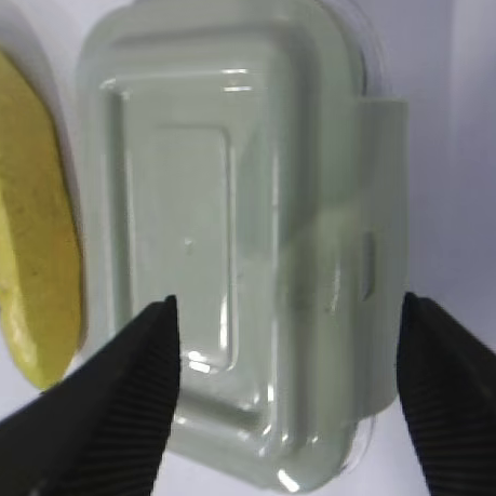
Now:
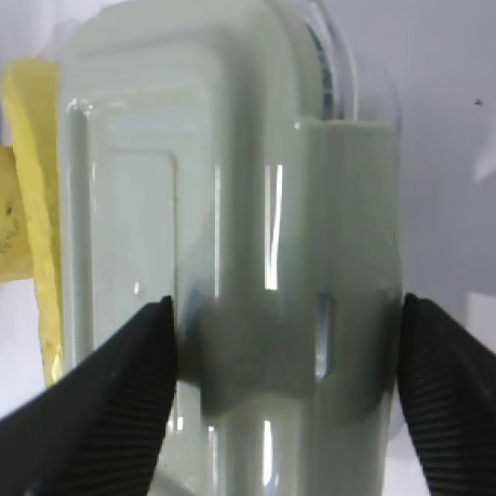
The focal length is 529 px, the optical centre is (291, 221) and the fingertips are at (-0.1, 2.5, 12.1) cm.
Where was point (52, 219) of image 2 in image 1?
[2, 173]
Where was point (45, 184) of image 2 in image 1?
out of view
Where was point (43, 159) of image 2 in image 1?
out of view
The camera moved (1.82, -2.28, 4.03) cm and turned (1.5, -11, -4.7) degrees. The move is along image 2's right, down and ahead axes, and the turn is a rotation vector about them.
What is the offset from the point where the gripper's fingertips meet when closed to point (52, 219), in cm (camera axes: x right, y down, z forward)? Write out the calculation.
Same point in image 1: (2, 173)
Lens distortion: small
Without the rotation = (2, 173) rotated by (-1.5, 11, 4.7) degrees = (127, 173)
Disparity in x = 127 − 52 = 75 px
Pixels from centre = 127 − 291 = -164 px
Depth = (focal length × move right − pixels from centre × move ahead) ÷ disparity = (529 × 1.82 − (-164) × 4.03) ÷ 75 = (962.78 − (-660.92)) ÷ 75 = 1623.7 ÷ 75 = 21.6 cm
Right of the camera = (x − centre x) × depth ÷ focal length = (52 − 291) × 21.6 ÷ 529 = -9.8 cm
Down from the camera = (y − centre y) × depth ÷ focal length = (219 − 221) × 21.6 ÷ 529 = -0.1 cm
From the fingertips = (right, down, depth) − fingertips = (-9.8, -0.1, 21.6) − (-0.1, 2.5, 12.1) = (-9.7, -2.6, 9.5) cm
Would closing now pinch that exact spot? no
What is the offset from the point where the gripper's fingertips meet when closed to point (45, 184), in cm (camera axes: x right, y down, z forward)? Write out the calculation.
Same point in image 1: out of view, so can't triangulate
Depth by eye ≈ 21.9 cm
Right of the camera = (x − centre x) × depth ÷ focal length = (45 − 291) × 21.9 ÷ 529 = -10.2 cm
Down from the camera = (y − centre y) × depth ÷ focal length = (184 − 221) × 21.9 ÷ 529 = -1.5 cm
From the fingertips = (right, down, depth) − fingertips = (-10.2, -1.5, 21.9) − (-0.1, 2.5, 12.1) = (-10.1, -4.0, 9.8) cm
Would closing now pinch that exact spot? no
